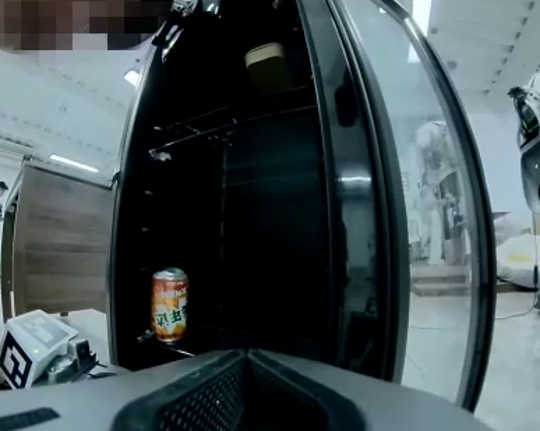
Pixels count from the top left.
What's the depth to the point at (115,66), in metres?
2.15
Looking from the camera, how much further away is the point at (69,147) than the point at (91,290), in metres?
2.80
How far is the point at (106,200) located from the point at (102,169), in metres?
5.31
Please estimate how far the point at (87,113) lies from the point at (95,295). [metres]
3.90
